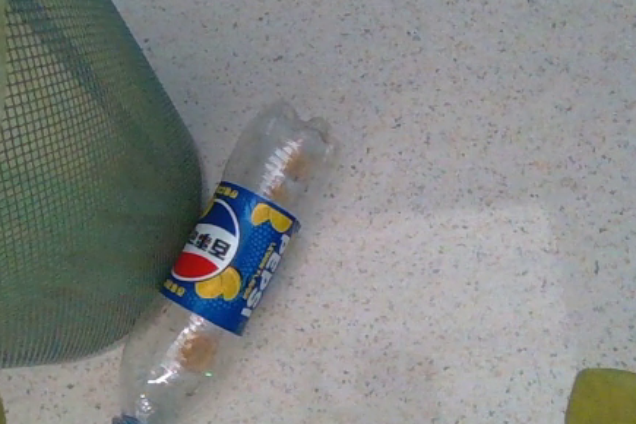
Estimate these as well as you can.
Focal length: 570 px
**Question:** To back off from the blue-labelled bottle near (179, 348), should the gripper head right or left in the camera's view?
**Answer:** Right.

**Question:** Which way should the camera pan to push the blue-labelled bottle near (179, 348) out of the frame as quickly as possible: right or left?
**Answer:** Right.

